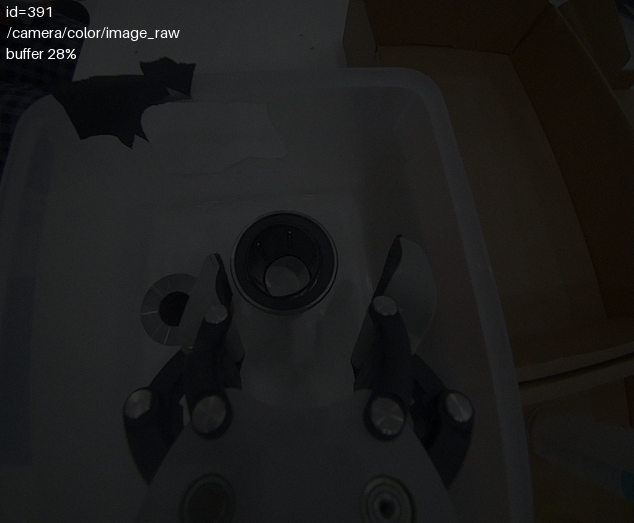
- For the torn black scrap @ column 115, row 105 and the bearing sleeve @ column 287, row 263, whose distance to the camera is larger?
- The bearing sleeve
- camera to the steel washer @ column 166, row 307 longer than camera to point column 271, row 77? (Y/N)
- Y
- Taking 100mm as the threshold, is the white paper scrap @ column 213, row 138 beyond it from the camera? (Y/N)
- Y
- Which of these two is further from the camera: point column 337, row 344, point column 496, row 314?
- Point column 337, row 344
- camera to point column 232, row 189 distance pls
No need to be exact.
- 183mm
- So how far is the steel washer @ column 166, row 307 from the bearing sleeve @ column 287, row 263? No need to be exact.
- 85mm
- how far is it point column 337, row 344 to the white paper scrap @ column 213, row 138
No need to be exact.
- 156mm
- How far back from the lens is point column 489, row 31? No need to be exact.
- 226mm
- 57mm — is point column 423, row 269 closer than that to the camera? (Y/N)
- N
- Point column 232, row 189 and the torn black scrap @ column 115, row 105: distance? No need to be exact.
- 86mm
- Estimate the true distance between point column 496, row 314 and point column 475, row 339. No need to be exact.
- 12mm
